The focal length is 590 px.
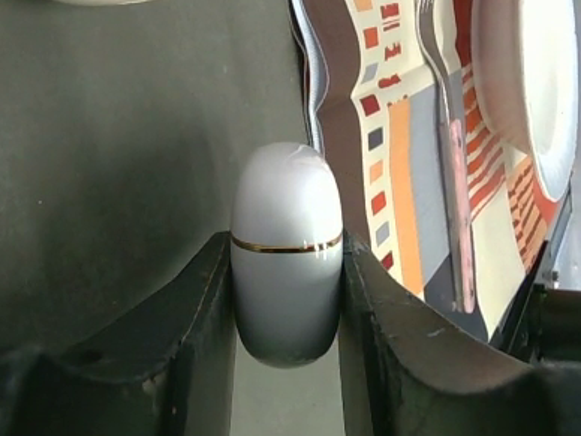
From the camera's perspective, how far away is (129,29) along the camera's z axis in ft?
0.432

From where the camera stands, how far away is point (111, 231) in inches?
5.15

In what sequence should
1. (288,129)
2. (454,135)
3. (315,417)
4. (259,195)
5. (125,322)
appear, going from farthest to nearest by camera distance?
(454,135), (315,417), (288,129), (259,195), (125,322)

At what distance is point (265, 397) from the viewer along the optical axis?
0.611 ft

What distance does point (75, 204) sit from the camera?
12.2 centimetres

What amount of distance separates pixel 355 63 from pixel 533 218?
0.355 meters

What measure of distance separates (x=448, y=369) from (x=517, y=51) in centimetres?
29.0

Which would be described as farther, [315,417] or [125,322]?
[315,417]

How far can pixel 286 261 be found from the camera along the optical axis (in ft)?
0.367

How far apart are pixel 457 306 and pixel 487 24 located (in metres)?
0.170

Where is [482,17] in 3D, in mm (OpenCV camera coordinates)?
(118, -123, 351)

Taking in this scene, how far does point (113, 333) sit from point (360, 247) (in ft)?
0.201

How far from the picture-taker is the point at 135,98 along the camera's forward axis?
134 mm

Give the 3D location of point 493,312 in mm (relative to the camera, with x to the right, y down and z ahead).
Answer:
(141, 65, 413)

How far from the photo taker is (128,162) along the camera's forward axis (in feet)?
0.438

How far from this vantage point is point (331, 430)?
22.4 centimetres

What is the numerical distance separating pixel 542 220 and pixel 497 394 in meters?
0.531

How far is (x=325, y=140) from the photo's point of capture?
0.209 metres

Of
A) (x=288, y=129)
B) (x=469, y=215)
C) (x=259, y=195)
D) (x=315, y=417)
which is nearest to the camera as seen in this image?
(x=259, y=195)

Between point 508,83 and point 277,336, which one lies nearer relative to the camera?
point 277,336

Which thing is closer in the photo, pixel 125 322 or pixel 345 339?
pixel 125 322

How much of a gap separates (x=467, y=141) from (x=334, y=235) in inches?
10.38

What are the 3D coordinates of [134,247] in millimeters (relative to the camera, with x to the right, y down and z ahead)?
(-36, 7, 137)
